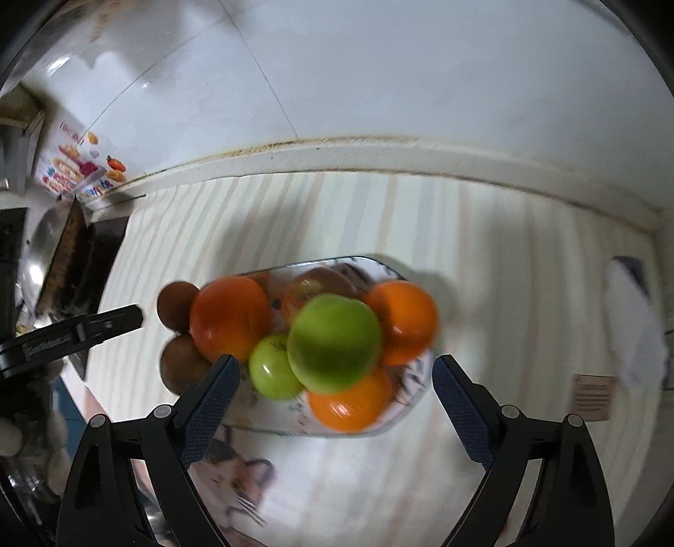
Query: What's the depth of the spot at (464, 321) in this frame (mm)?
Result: 215 millimeters
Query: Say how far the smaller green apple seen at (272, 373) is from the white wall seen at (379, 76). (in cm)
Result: 27.3 centimeters
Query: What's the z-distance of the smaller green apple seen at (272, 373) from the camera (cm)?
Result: 18.7 centimeters
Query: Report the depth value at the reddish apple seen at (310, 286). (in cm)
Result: 19.5 centimeters
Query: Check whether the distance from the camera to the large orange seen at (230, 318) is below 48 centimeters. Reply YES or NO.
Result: YES
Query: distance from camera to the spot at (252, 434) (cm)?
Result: 23.0 centimeters
